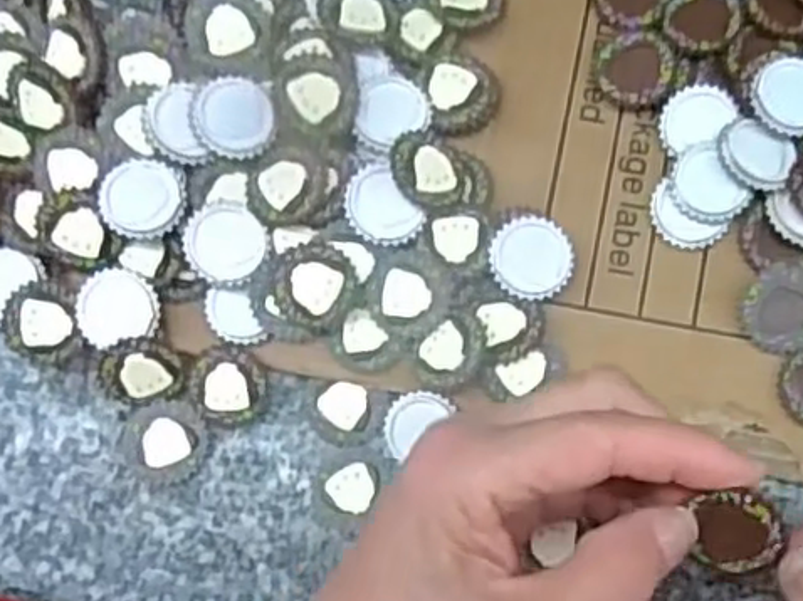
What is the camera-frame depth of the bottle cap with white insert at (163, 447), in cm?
35.6
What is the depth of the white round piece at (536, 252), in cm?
34.6
